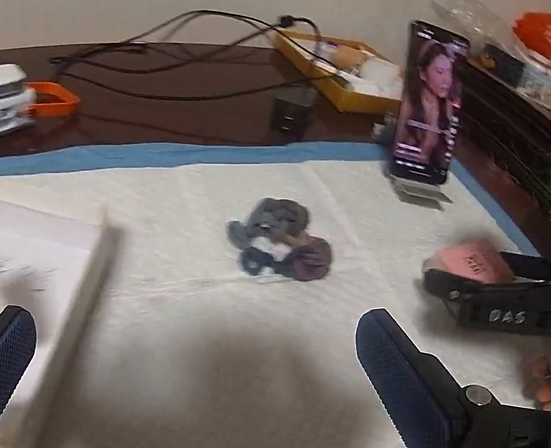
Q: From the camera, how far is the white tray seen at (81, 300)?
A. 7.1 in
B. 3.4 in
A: A
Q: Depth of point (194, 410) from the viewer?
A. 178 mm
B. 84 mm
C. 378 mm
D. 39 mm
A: A
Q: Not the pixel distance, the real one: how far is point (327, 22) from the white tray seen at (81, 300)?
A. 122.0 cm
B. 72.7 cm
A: B
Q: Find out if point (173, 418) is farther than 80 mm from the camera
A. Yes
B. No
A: A
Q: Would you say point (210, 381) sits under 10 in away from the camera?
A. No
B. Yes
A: B
